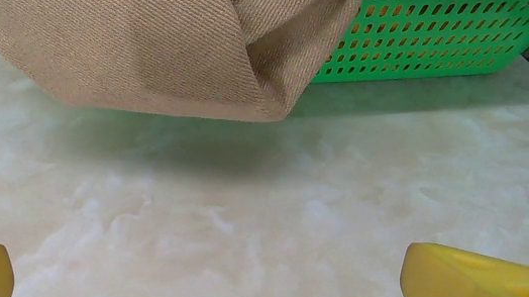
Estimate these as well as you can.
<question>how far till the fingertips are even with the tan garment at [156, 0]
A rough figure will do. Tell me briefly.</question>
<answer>Approximately 3 in.</answer>
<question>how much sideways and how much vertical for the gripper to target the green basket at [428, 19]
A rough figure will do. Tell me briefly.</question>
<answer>Just 5 in to the right and 1 in up.</answer>
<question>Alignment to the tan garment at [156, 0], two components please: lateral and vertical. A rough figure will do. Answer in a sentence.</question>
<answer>Go 1 in to the left and 2 in up.</answer>
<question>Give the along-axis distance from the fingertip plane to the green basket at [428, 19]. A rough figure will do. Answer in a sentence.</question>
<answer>The green basket at [428, 19] is 5 in ahead.</answer>
